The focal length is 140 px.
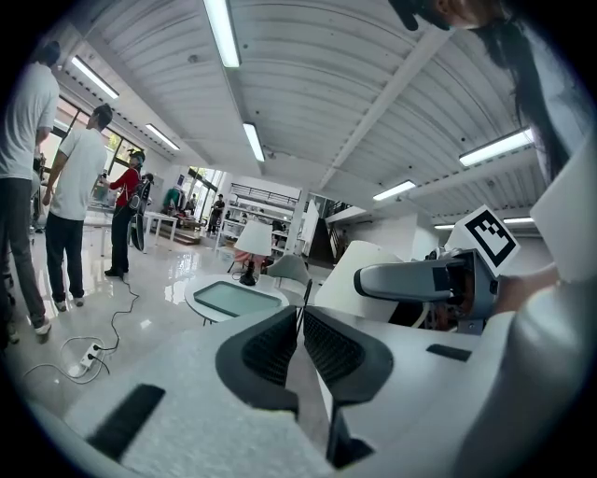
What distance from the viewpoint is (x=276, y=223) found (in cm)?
400.9

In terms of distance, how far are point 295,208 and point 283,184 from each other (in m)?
0.895

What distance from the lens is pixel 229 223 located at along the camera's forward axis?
364.9 centimetres

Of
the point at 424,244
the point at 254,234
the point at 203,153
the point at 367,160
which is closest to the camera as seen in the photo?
the point at 254,234

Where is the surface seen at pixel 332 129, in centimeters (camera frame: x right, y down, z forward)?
(55.6, -182.3, 197.5)

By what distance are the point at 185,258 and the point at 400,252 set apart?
607.4 centimetres

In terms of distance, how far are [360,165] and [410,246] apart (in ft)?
10.272

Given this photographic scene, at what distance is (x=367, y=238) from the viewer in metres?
5.582

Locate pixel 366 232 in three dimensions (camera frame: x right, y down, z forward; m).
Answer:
(2.842, -0.239, 5.658)

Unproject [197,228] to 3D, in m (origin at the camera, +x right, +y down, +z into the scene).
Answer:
(-3.612, -0.366, 4.372)

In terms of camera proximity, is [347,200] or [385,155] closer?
[385,155]

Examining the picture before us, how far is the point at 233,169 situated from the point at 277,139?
7.117ft

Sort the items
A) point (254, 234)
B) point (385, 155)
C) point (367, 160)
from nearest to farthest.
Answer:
point (254, 234)
point (385, 155)
point (367, 160)

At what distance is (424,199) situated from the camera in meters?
2.913

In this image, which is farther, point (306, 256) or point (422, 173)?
point (306, 256)

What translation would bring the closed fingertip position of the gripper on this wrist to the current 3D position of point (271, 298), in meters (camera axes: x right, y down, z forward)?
(-0.142, 0.242, 0.549)

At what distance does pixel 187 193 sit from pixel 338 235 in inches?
234.39

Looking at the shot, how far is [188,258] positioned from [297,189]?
12.076 feet

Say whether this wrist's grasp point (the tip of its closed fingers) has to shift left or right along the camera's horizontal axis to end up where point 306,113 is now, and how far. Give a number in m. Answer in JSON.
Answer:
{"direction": "right", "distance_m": 0.104}

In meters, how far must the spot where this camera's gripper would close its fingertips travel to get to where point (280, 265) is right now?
1.442

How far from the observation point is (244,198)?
12.918ft

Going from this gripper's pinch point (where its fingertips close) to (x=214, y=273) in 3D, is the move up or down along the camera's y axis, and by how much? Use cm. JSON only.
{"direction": "down", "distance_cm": 58.7}

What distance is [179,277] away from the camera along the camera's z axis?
1751mm

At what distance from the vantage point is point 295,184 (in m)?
4.252

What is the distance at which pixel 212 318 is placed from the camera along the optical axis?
37.5cm

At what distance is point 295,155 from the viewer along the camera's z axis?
2.919m
